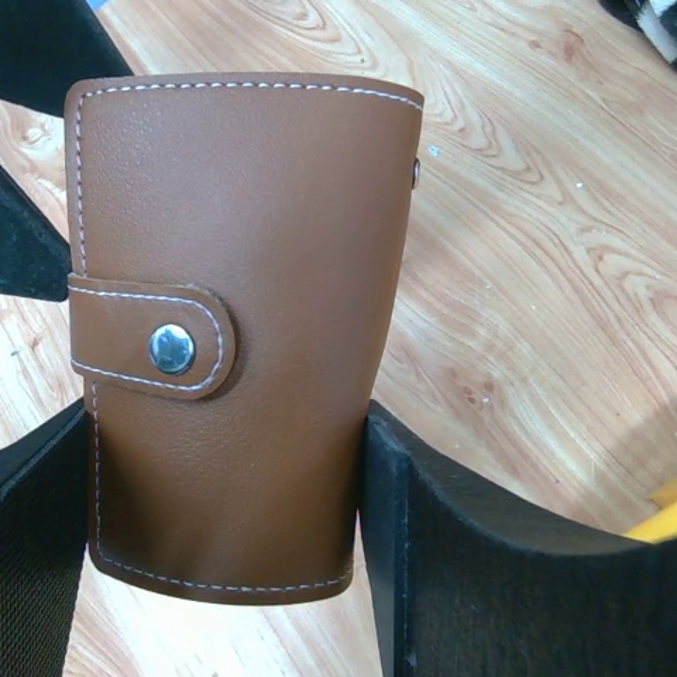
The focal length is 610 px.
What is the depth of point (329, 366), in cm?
11.8
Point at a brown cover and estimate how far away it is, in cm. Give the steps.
Location: (240, 169)
Endpoints: (244, 74), (244, 602)
Size in the image = 602 − 74 = 528 px
True size ≈ 10.1 cm
Depth = focal length × true size / size in the image = 610 × 10.1 / 528 = 11.7 cm
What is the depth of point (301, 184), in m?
0.11
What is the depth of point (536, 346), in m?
0.31
